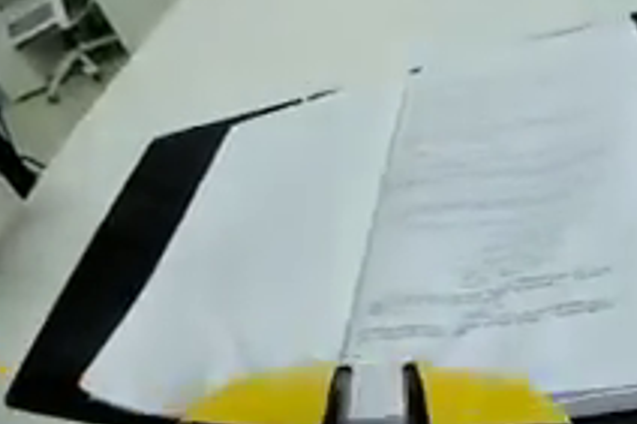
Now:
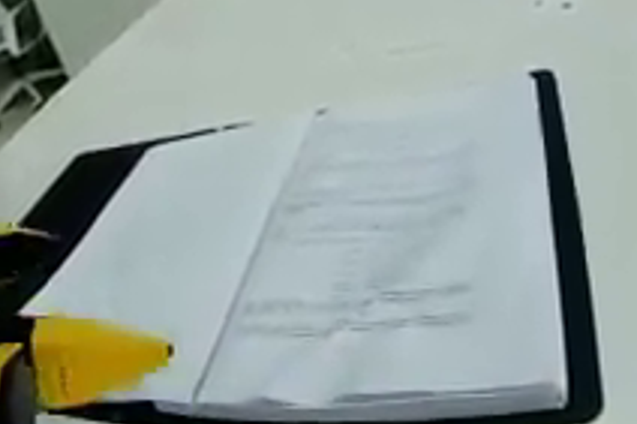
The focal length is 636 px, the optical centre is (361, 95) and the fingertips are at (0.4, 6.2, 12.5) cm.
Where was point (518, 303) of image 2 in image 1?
out of view
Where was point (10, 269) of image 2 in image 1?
[101, 275]
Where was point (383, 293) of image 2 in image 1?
[516, 280]
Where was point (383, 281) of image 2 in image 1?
[514, 266]
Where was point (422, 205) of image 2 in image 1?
[543, 176]
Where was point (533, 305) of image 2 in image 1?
out of view
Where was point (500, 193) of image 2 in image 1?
[624, 157]
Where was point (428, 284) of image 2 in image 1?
[563, 266]
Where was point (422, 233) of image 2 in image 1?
[548, 207]
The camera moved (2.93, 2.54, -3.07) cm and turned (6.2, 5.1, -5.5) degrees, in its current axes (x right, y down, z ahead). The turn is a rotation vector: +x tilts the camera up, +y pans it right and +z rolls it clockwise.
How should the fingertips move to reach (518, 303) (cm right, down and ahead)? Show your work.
Match in image 1: out of view, so can't triangulate
Estimated depth: about 28.9 cm
Right of the camera: about 7.6 cm
Down from the camera: about 10.0 cm
From the fingertips = (right, down, depth) - fingertips = (7.6, 10.0, 28.9) - (0.4, 6.2, 12.5) = (7.2, 3.8, 16.4) cm
Between the fingers? no
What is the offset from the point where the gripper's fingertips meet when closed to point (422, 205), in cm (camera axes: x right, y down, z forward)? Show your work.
Match in image 1: (543, 176)
Lens distortion: small
With the camera's turn undone = (543, 176) rotated by (-6.2, -5.1, 5.5) degrees = (474, 259)
Parallax in y = 259 - 205 = 54 px
Pixels from centre = 259 - 95 = 164 px
Depth = (focal length * move down - pixels from centre * move ahead) / parallax = (636 * 2.54 - 164 * (-3.07)) / 54 = (1615.44 - (-503.48)) / 54 = 2118.92 / 54 = 39.2 cm
Right of the camera = (x - centre x) * depth / focal length = (422 - 361) * 39.2 / 636 = 3.8 cm
Down from the camera = (y - centre y) * depth / focal length = (205 - 95) * 39.2 / 636 = 6.8 cm
From the fingertips = (right, down, depth) - fingertips = (3.8, 6.8, 39.2) - (0.4, 6.2, 12.5) = (3.4, 0.6, 26.7) cm
Between the fingers? no
